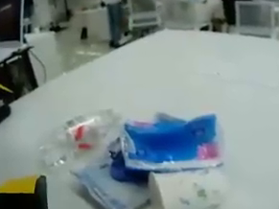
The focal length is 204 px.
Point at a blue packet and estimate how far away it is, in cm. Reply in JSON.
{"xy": [170, 140], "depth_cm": 27.9}
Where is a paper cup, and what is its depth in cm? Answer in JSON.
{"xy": [186, 196], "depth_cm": 19.0}
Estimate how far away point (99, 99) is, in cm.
51.2
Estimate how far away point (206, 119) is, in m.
0.276
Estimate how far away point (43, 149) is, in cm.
34.3
